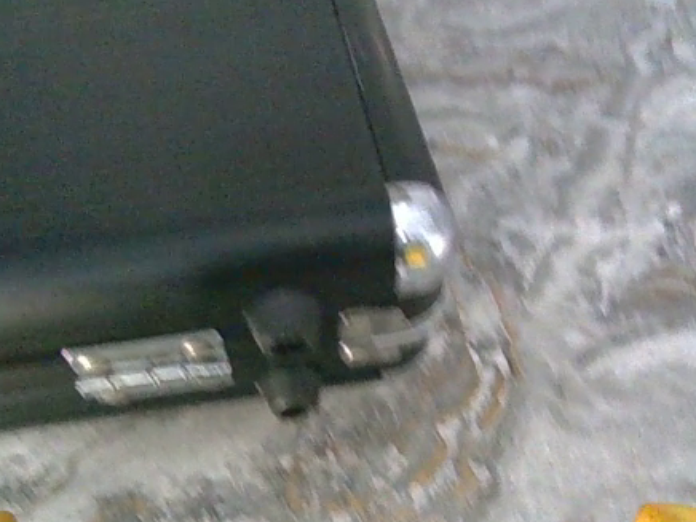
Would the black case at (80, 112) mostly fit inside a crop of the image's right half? No
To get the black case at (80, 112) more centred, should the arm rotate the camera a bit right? No
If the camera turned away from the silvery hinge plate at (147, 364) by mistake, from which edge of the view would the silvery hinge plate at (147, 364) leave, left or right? Left
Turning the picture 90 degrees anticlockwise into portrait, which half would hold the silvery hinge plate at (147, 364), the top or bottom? Bottom
